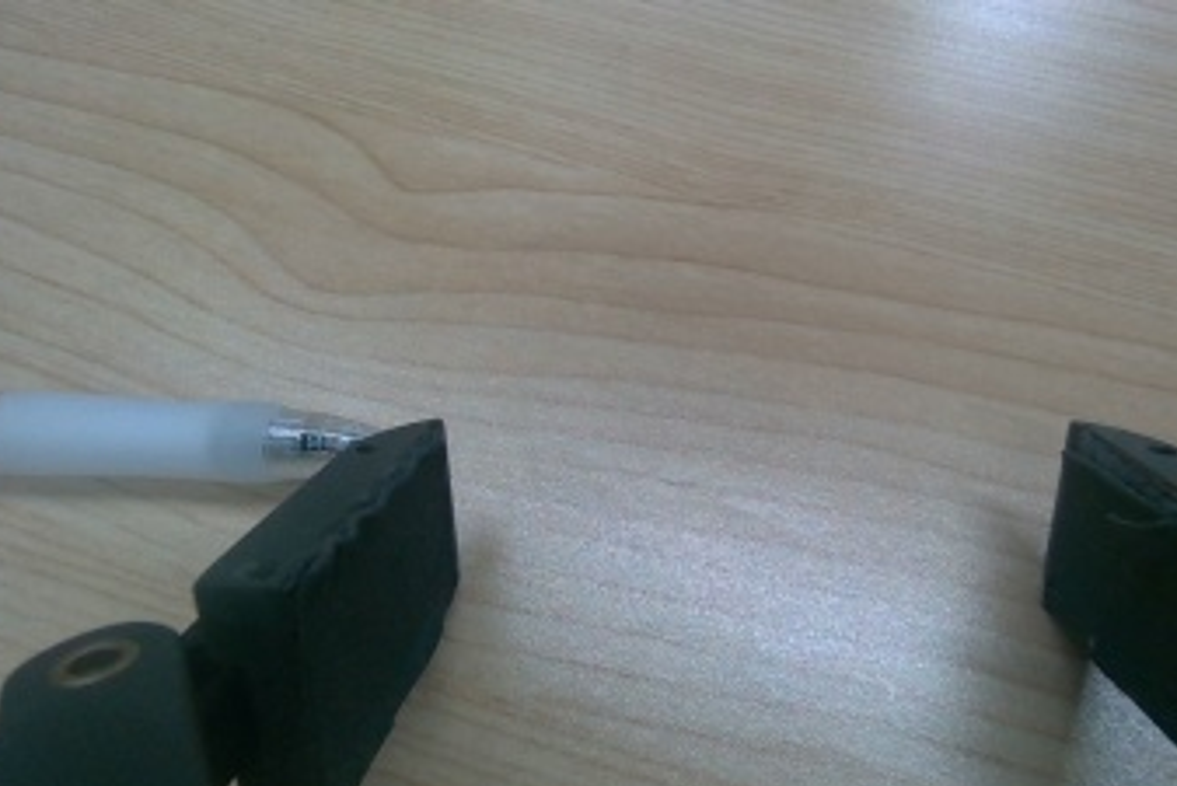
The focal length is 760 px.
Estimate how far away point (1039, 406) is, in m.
0.116
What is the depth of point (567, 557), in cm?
10.5
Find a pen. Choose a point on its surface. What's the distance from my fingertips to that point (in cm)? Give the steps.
Where the fingertips would meet: at (746, 462), depth ≈ 11.2 cm
Pen: at (57, 434), depth ≈ 10.3 cm
Forward = object depth - fingertip depth = 10.3 - 11.2 = -0.9 cm
Right of the fingertips ≈ -9.5 cm
Down from the fingertips ≈ -0.4 cm
Straight-line distance = √(forward² + right² + down²) = √((-0.9)² + (-9.5)² + (-0.4)²) = 9.6 cm
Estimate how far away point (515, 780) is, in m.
0.092
